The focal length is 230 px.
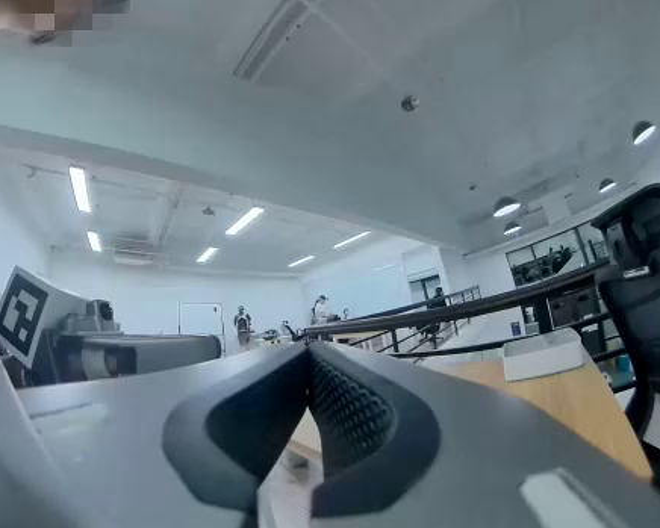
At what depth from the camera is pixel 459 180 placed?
4.50 metres

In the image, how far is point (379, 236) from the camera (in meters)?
6.05

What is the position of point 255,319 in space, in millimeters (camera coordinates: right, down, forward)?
(-2107, 1634, 6306)

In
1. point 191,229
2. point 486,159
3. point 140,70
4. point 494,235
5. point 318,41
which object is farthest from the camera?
point 494,235

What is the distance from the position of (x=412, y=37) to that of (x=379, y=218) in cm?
226.7

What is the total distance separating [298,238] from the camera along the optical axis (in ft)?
19.43

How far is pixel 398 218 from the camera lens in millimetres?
3477

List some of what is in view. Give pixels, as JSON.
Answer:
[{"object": "white tray", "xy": [550, 354]}]

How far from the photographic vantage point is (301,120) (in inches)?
90.64

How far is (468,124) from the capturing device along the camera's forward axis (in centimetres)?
303.8

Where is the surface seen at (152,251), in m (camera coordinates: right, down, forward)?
(-4.734, -0.196, 5.108)

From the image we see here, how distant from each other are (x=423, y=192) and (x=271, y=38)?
3925 mm

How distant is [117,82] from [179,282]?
5.50 m

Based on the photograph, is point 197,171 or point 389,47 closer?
point 197,171

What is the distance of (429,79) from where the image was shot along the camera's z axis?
226.3 centimetres

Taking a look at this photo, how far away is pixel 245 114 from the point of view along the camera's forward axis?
5.873 feet

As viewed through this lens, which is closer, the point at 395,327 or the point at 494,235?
the point at 395,327

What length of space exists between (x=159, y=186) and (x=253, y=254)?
10.905ft
